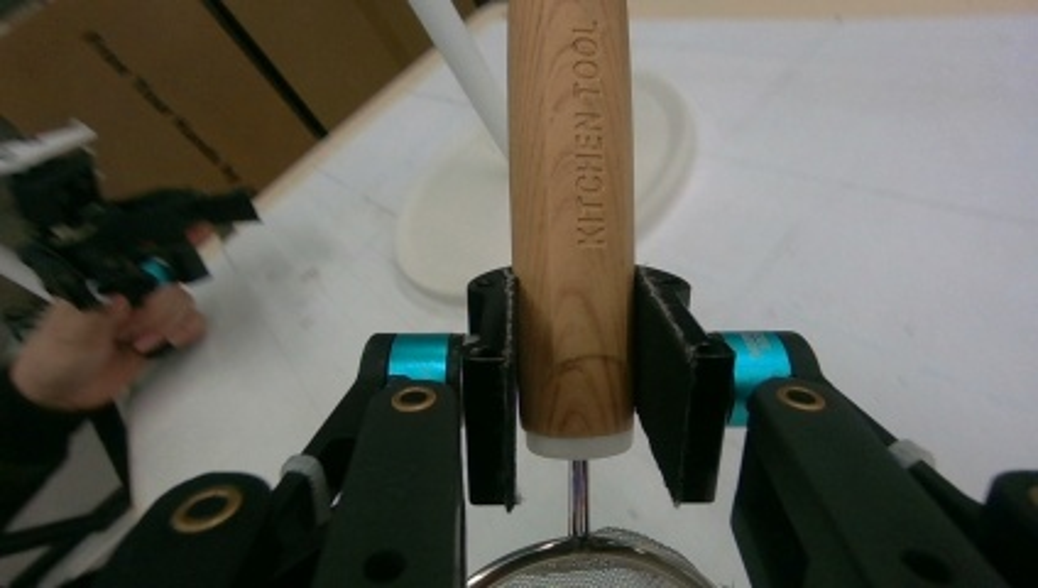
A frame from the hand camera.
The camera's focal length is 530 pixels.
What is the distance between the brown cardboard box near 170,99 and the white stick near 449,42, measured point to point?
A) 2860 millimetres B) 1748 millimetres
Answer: B) 1748 millimetres
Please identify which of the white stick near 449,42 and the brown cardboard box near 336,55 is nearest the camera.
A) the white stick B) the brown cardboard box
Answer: A) the white stick
